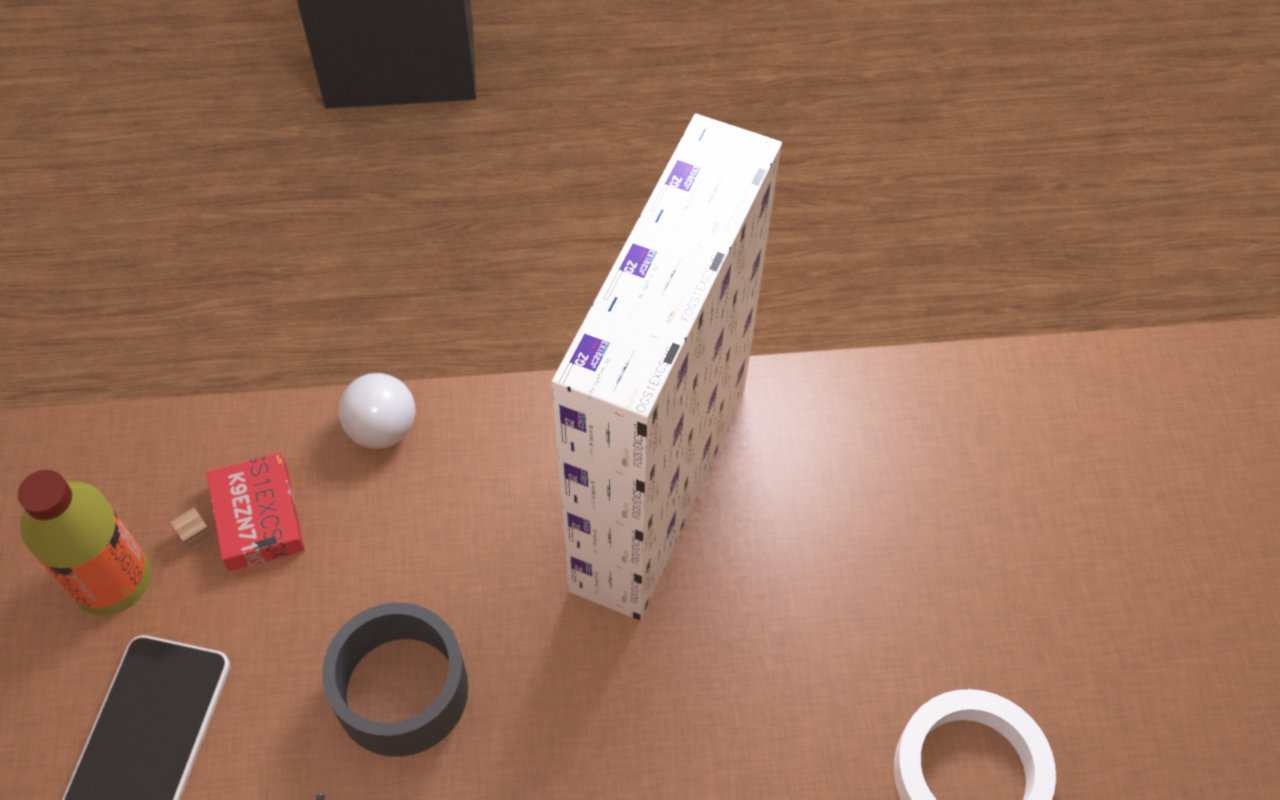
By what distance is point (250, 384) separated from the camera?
2.12 m

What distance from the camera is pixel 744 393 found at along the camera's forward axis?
1.10 metres

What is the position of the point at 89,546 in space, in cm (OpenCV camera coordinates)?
(-36.2, 9.6, 92.1)

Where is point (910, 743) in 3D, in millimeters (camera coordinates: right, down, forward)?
(181, 230, 936)

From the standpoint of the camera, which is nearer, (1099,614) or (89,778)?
(89,778)

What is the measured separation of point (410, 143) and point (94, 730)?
1.56 meters

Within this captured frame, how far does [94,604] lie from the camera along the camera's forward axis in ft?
3.22

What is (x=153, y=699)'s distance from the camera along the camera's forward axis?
961 mm

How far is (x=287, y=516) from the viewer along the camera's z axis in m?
1.02

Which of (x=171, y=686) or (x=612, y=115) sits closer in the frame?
(x=171, y=686)

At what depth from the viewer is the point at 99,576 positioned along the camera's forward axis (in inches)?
37.48

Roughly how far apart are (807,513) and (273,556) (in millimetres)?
395

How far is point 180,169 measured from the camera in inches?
91.84

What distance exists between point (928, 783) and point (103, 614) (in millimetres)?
590

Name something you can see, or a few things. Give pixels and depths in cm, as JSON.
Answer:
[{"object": "ball", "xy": [377, 410], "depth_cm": 102.9}]

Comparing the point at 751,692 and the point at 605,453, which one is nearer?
the point at 605,453

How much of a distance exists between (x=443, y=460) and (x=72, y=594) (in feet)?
0.91

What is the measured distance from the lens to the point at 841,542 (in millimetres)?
1037
